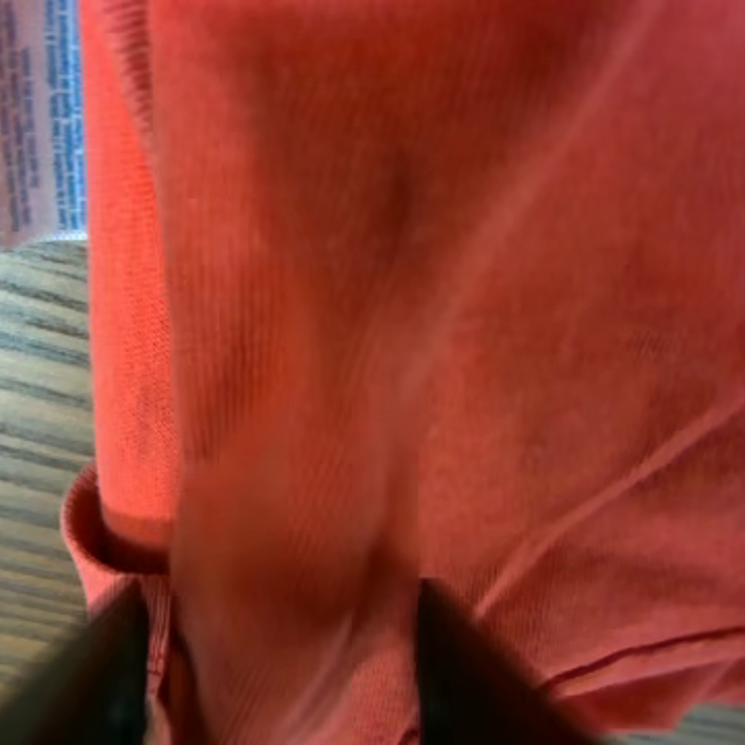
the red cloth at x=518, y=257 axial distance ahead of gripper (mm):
22
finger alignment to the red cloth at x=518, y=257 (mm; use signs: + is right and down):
34, -45
